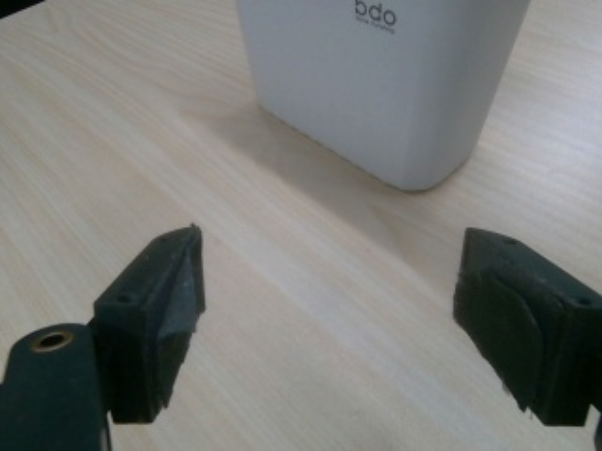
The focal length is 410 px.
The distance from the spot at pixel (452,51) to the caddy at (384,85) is 3.3 cm.
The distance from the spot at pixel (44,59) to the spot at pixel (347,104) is 28.9 cm.
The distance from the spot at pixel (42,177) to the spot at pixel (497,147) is 28.3 cm.
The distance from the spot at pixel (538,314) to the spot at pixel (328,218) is 15.2 cm.
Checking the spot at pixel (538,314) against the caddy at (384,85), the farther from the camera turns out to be the caddy at (384,85).
